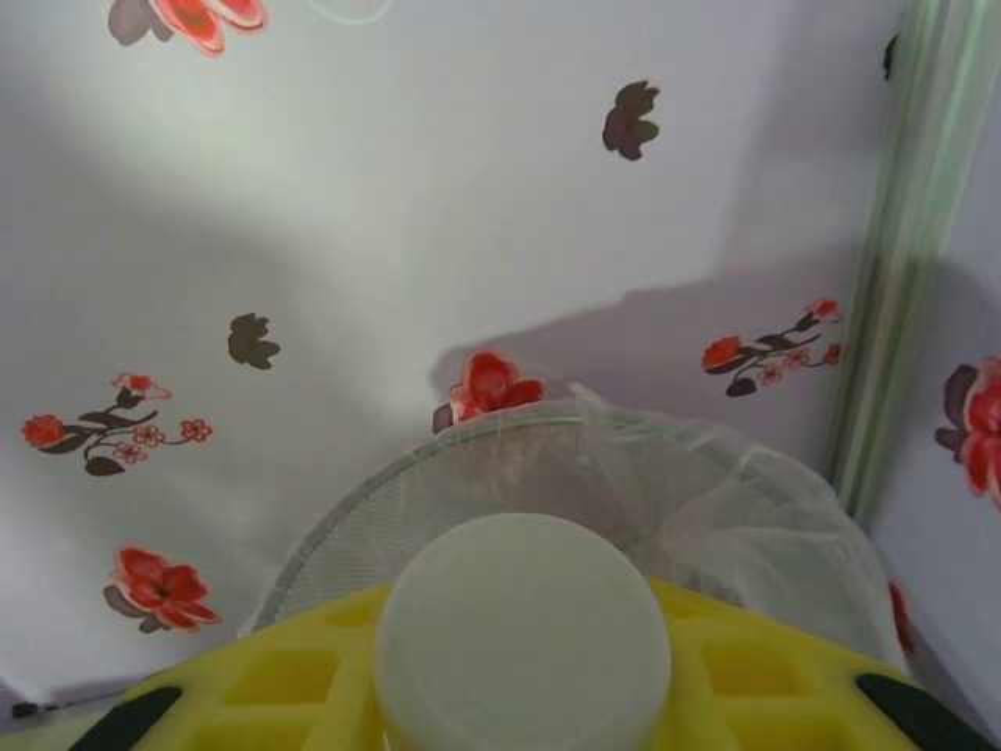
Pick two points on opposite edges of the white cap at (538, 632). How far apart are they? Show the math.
Actual span ≈ 3.2 cm
Edges: (377, 632), (667, 632)
Span in the image = 667 - 377 = 290 px
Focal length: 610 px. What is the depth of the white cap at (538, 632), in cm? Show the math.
Depth = focal length × actual span / span in the image = 610 × 3.2 / 290 = 6.7 cm
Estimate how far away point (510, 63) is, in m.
0.317
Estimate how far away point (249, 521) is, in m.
0.487
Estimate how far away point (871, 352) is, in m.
0.432
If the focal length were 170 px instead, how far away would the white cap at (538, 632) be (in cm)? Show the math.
Depth = focal length × actual span / span in the image = 170 × 3.2 / 290 = 1.9 cm
